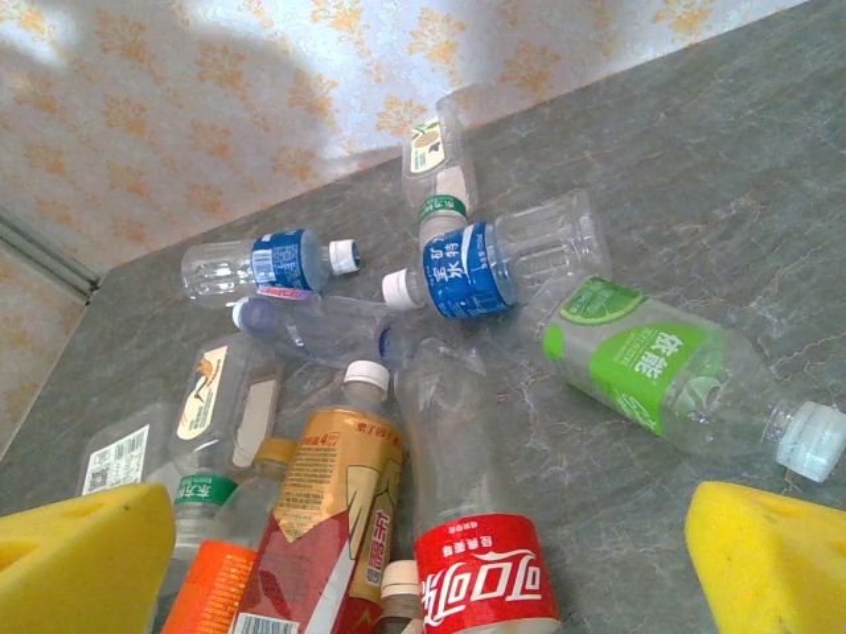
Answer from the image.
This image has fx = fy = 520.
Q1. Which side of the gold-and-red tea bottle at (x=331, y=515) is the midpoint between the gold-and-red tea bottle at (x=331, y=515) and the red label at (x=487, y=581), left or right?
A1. right

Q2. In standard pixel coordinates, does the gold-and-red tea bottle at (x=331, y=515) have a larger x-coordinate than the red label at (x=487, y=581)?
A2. no

